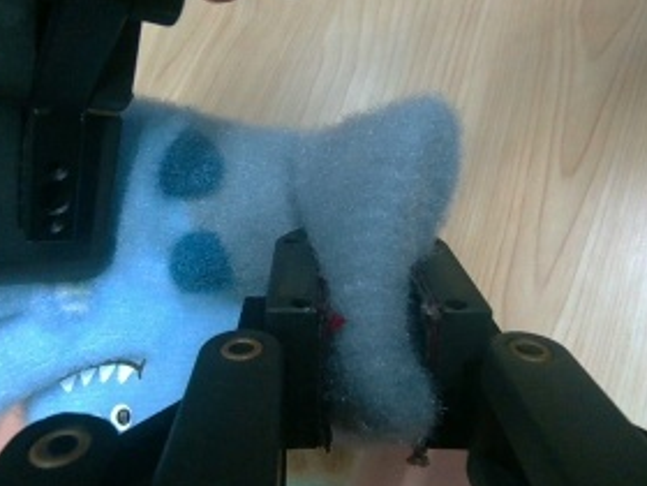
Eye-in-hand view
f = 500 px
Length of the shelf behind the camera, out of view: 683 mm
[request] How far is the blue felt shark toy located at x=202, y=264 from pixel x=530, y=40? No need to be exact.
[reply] ~21 centimetres.
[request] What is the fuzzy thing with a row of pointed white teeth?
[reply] It's a soft toy that looks like a shark.
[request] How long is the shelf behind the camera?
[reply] The shelf behind the camera is 683 mm long.
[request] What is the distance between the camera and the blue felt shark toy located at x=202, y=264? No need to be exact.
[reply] ~10 centimetres.
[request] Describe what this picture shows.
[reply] Seen from close up, black gripper jaws hold the grey-blue end of a plush toy with darker blue spots, with light wood grain behind it.
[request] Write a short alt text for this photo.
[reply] A black robotic gripper closes around part of a fuzzy blue toy on a wood-grain surface.
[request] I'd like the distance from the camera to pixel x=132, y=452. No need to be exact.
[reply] ~6 centimetres.
